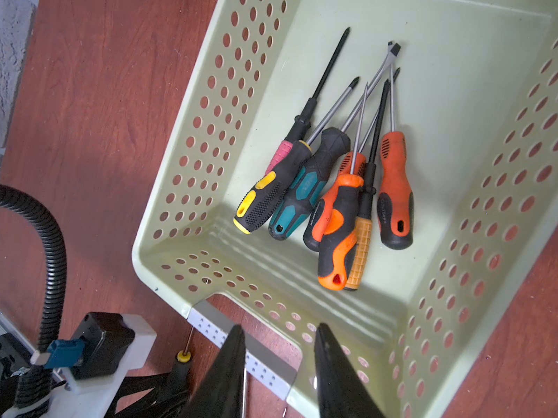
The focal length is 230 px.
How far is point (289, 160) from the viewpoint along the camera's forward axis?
19.6 cm

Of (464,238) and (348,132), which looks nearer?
(464,238)

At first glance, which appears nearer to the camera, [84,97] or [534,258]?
[534,258]

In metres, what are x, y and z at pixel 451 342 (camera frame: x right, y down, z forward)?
(0.090, 0.064, 0.120)

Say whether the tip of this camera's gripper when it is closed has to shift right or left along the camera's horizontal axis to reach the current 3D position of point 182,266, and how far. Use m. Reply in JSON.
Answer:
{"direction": "left", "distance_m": 0.083}

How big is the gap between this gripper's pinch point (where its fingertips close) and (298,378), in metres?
0.07

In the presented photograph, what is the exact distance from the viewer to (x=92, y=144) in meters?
0.32

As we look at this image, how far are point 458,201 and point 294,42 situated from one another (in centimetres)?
19.3

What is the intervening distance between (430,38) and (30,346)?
62.4cm

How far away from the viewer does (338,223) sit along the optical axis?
0.17 metres

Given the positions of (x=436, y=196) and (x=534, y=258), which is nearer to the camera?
(x=534, y=258)

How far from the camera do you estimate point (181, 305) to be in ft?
0.54

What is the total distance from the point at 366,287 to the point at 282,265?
0.251 feet

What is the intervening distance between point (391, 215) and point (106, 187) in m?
0.34

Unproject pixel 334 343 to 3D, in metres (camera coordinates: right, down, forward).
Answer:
(0.019, 0.043, 0.081)

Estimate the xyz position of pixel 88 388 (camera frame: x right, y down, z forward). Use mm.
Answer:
(-137, 121, 172)

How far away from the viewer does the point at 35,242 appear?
1.187 ft

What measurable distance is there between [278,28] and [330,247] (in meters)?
0.19

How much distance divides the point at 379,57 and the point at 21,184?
527 mm

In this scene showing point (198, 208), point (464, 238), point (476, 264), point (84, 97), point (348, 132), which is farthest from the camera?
point (84, 97)

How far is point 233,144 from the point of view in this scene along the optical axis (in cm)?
22.9

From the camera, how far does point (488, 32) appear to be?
0.554 feet

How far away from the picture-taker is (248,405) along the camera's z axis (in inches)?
9.39

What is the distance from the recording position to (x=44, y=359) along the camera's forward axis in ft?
0.50

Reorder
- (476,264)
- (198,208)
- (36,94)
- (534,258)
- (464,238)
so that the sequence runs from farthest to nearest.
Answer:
1. (36,94)
2. (198,208)
3. (464,238)
4. (476,264)
5. (534,258)

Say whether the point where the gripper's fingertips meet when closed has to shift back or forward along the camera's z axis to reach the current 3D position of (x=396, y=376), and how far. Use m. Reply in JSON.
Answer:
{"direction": "forward", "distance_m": 0.059}

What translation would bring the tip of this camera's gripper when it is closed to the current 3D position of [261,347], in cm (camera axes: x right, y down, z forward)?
(-1.4, 3.5, 6.0)
